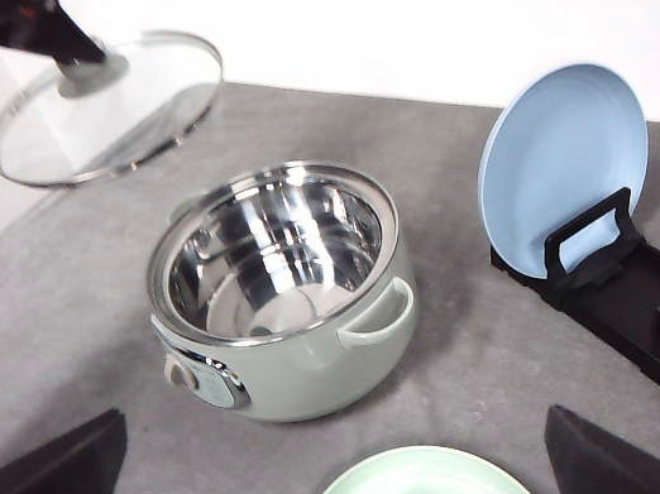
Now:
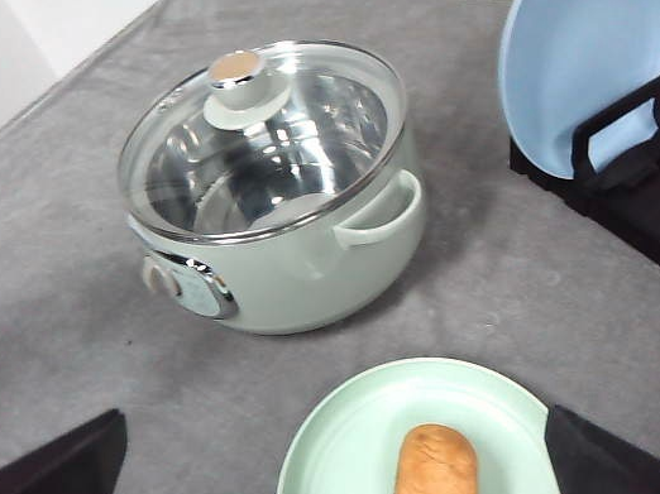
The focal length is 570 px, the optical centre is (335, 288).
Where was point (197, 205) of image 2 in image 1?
[210, 300]
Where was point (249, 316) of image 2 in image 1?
[260, 406]
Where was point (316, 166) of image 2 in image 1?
[318, 262]
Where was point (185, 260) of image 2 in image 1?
[203, 359]
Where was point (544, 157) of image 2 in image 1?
[520, 259]
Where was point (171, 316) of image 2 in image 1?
[184, 403]
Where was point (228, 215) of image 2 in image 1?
[238, 308]
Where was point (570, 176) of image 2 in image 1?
[544, 276]
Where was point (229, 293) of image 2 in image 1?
[241, 385]
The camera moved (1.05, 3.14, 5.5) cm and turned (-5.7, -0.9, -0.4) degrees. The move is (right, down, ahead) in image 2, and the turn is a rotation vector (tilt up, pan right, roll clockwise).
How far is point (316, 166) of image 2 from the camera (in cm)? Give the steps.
Same point in image 1: (318, 262)
Lens distortion: small
Corrected for the turn = (318, 262) rotated by (5.7, 0.9, 0.4) degrees = (327, 205)
Shift in y = 205 − 166 = 39 px
Pixels from centre = 205 − 288 = -83 px
Depth = (focal length × move down − pixels from centre × move ahead) ÷ shift = (570 × 3.14 − (-83) × 5.5) ÷ 39 = (1789.8 − (-456.5)) ÷ 39 = 2246.3 ÷ 39 = 57.6 cm
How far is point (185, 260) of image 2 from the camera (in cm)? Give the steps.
Same point in image 1: (203, 359)
Lens distortion: small
Corrected for the turn = (203, 359) rotated by (5.7, 0.9, 0.4) degrees = (213, 301)
Shift in y = 301 − 260 = 41 px
Pixels from centre = 301 − 288 = 13 px
Depth = (focal length × move down − pixels from centre × move ahead) ÷ shift = (570 × 3.14 − 13 × 5.5) ÷ 41 = (1789.8 − 71.5) ÷ 41 = 1718.3 ÷ 41 = 41.9 cm
